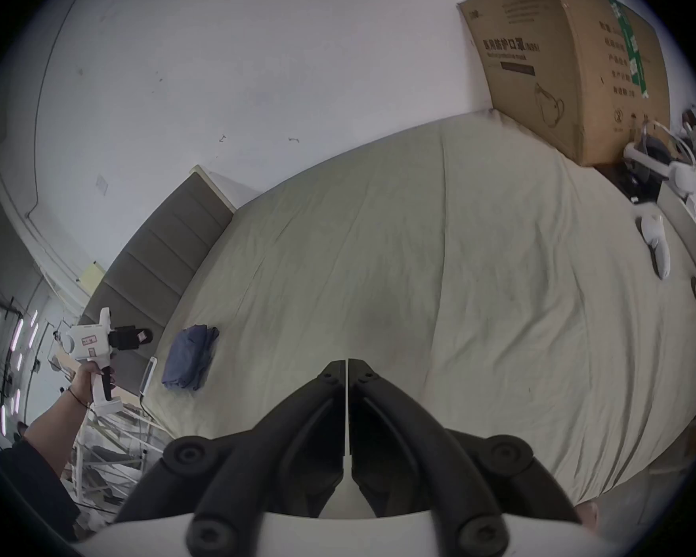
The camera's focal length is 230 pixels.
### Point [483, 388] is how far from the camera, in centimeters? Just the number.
21.8

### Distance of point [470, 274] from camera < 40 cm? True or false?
true

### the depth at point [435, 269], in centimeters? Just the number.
35.0

